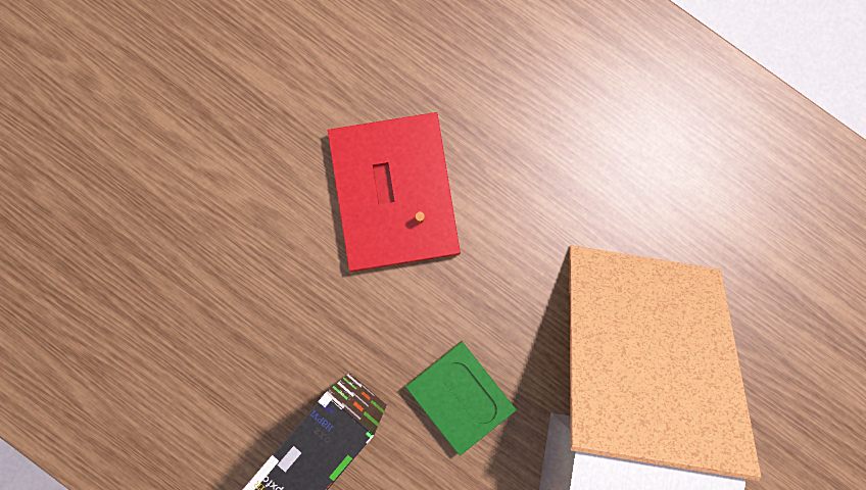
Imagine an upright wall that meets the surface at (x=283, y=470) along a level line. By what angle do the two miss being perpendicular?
0°

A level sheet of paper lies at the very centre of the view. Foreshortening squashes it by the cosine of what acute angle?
4°

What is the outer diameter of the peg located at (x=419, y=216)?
6mm

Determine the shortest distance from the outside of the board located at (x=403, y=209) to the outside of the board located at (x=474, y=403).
64mm

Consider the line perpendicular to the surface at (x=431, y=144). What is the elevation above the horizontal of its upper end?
90°

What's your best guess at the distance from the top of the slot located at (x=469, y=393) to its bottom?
4mm

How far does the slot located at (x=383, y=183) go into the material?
9mm

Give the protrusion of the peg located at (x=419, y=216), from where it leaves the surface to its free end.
21mm

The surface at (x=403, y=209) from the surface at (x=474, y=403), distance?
151mm

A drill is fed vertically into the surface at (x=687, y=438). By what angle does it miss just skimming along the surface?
45°

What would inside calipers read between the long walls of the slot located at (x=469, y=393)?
20mm

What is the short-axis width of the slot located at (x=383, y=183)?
12mm

